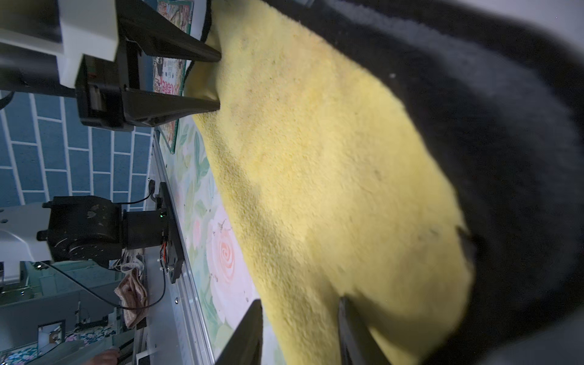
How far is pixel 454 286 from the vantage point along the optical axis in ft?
0.229

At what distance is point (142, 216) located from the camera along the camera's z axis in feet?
1.165

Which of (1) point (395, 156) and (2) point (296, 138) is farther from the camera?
(2) point (296, 138)

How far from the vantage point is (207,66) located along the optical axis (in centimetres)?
20.3

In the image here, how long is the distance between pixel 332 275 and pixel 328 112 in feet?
0.248

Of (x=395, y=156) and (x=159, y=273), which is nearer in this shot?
(x=395, y=156)

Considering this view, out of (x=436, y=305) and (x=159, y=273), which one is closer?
(x=436, y=305)

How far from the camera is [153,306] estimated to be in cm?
55.5

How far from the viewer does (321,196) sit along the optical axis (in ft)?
0.348

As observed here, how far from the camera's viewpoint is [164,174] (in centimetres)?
46.8

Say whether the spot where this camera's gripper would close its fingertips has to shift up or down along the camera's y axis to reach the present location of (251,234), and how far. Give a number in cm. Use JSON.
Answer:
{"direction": "up", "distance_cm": 2.0}

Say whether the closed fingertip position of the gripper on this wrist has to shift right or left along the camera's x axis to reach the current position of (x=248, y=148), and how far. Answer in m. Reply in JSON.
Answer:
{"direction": "left", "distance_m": 0.035}

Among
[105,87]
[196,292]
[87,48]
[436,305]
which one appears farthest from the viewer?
[196,292]

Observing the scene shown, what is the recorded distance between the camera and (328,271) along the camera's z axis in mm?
103

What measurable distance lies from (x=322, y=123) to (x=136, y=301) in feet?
2.571

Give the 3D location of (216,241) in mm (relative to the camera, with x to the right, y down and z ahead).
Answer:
(-91, 57, 237)

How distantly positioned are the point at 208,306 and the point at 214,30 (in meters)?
0.280

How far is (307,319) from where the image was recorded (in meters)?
0.108

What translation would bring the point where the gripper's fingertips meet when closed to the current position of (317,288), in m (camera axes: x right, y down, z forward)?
(0.011, -0.002, 0.011)

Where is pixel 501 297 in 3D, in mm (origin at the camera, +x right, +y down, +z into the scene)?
(62, 30, 61)

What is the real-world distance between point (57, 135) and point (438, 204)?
70.4 centimetres

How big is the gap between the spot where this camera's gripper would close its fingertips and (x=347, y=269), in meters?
0.028

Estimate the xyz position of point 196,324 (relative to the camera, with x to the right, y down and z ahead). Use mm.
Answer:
(-137, 176, 285)

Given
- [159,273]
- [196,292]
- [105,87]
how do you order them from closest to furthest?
[105,87] < [196,292] < [159,273]

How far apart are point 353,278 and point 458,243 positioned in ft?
0.143

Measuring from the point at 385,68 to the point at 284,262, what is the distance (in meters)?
0.105

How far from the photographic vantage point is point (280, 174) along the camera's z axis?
13.0cm
